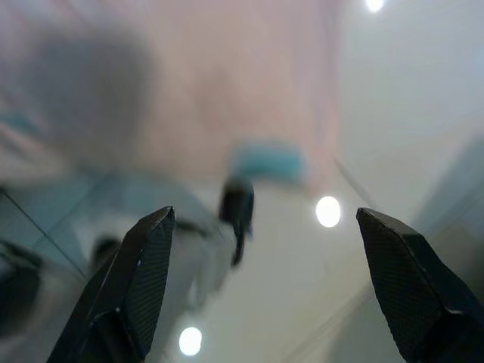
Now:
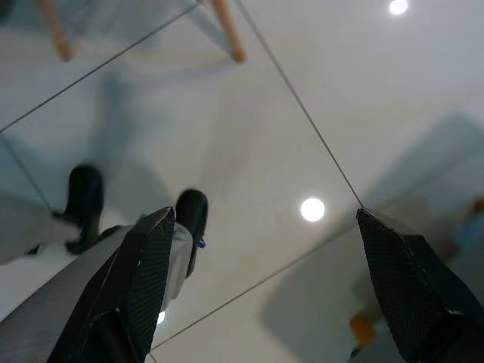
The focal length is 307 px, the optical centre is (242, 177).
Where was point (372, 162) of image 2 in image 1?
[405, 201]
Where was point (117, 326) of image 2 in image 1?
on the gripper
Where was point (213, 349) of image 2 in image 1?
out of view
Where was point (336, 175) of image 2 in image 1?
hidden
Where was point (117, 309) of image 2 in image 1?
on the gripper
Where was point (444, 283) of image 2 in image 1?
on the gripper
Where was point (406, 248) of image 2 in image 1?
on the gripper
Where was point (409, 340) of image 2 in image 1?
on the gripper
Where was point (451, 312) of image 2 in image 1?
on the gripper
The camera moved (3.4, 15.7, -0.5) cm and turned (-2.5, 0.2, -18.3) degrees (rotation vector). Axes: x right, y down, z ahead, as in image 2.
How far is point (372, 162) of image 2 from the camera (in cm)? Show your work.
Same point in image 1: (405, 201)
Lens distortion: small
Without the rotation = (405, 201) rotated by (2.5, -0.2, 18.3) degrees = (389, 237)
Disparity in y = 237 - 162 = 75 px
Pixels from centre = 237 - 177 = 60 px
Depth = (focal length × move down - pixels from centre × move ahead) / disparity = (307 × 15.7 - 60 × (-0.5)) / 75 = (4819.9 - (-30)) / 75 = 4849.9 / 75 = 64.7 cm
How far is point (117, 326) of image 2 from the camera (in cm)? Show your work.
Same point in image 1: it moves with the camera, so can't triangulate
Depth by eye ≈ 6.9 cm
